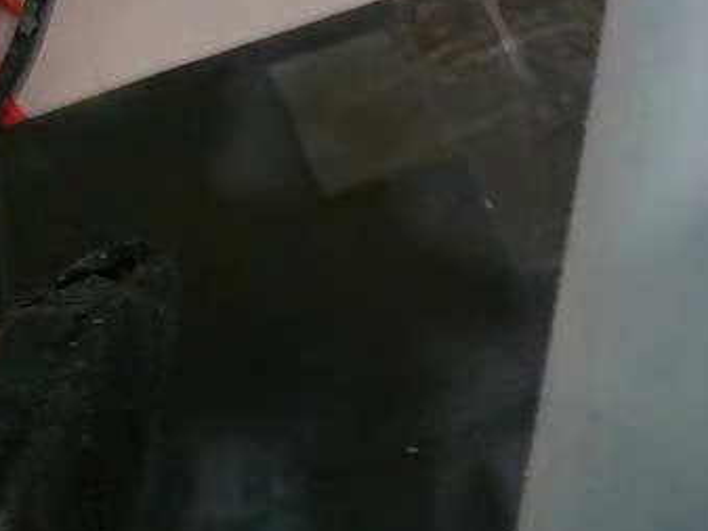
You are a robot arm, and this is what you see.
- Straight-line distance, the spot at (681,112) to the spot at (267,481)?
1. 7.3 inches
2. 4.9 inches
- 1
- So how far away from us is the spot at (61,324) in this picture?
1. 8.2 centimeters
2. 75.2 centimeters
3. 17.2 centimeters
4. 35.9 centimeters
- 1
